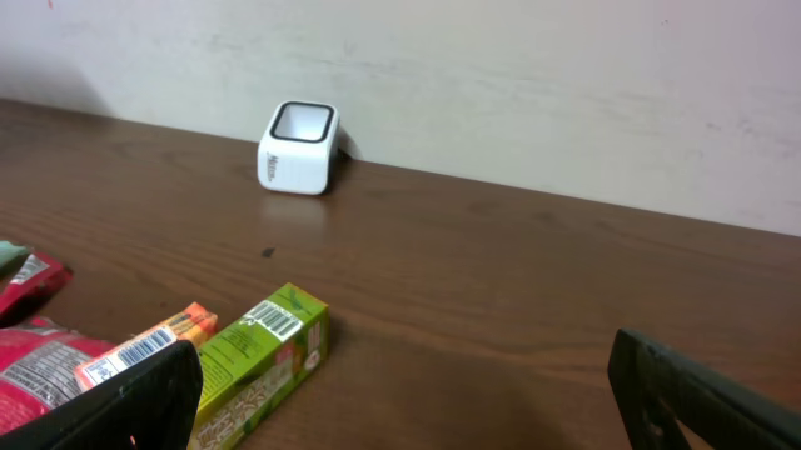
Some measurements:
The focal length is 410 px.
**Question:** Once the photo is flipped left to right, which side of the frame holds the barcode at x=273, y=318, left or right?
(a) left
(b) right
**Answer:** b

**Question:** Which side of the frame, left or right, holds the barcode?
(a) right
(b) left
**Answer:** b

